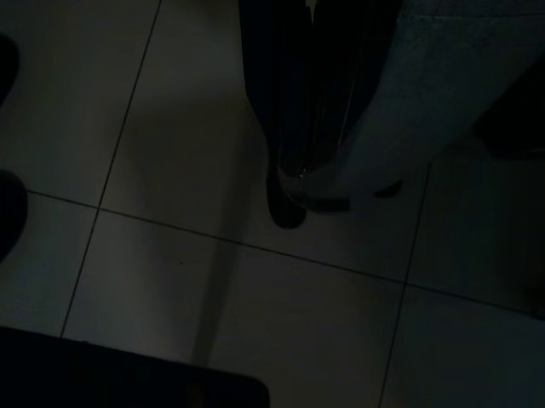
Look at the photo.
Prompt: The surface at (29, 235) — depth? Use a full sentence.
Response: The surface at (29, 235) is at a depth of 58.5 centimeters.

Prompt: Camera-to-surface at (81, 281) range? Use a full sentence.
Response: Measured from the camera, the surface at (81, 281) is 59.0 centimeters away.

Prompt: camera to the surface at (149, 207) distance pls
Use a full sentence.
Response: The camera is separated from the surface at (149, 207) by 60.3 centimeters.

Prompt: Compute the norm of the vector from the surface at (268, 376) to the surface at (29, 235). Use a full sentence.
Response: The surface at (268, 376) and the surface at (29, 235) sit about 49.2 centimeters from each other.

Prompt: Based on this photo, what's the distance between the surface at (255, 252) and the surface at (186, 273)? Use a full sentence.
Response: distance from the surface at (255, 252) to the surface at (186, 273) is roughly 13.0 centimeters

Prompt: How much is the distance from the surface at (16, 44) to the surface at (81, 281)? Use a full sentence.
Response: In the real scene, the surface at (16, 44) and the surface at (81, 281) are separated by 43.8 centimeters, point to point.

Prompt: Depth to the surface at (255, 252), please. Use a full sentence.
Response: Measured from the camera, the surface at (255, 252) is 61.2 centimeters away.

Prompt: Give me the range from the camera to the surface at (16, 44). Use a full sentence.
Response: Seen from the camera, the surface at (16, 44) lies at a depth of 59.5 centimeters.

